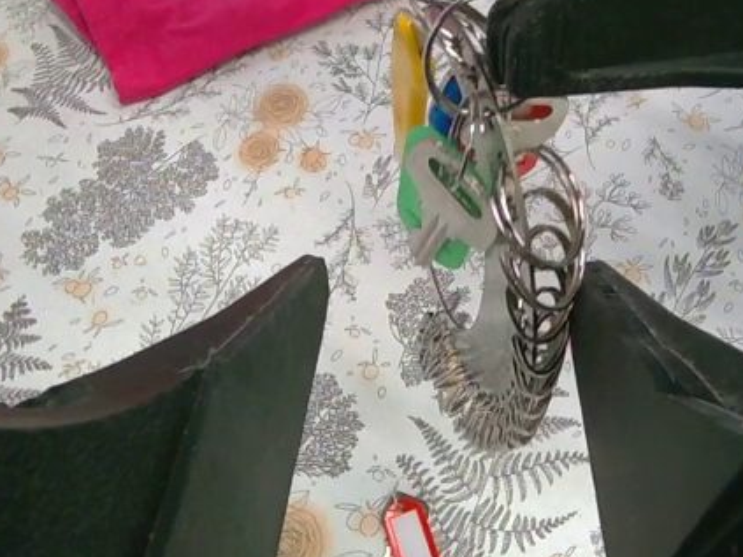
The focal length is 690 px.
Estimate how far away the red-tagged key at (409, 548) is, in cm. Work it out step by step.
Actual size ≈ 2.3 cm
Edges: (390, 554), (434, 541)
Apparent size = √((434 - 390)² + (554 - 541)²) = 46 px
Distance = focal length · actual size / apparent size = 690 · 2.3 / 46 = 34.5 cm
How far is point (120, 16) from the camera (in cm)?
50.1
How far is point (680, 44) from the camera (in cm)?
11.1
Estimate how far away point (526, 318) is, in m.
0.131
